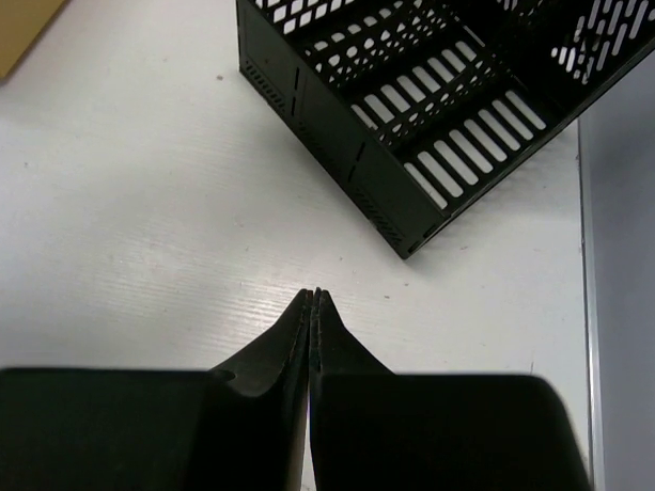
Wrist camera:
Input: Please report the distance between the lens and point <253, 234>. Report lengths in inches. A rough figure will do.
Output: Looks like 14 in.
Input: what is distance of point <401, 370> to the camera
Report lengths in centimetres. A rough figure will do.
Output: It's about 34 cm away.
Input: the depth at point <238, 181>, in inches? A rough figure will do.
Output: The depth is 15 in.
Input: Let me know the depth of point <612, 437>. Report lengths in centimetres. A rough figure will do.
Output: The camera is 35 cm from point <612, 437>.
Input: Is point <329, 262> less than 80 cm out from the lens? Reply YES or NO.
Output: YES.
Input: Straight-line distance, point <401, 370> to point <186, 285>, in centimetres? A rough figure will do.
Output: That's roughly 19 cm.
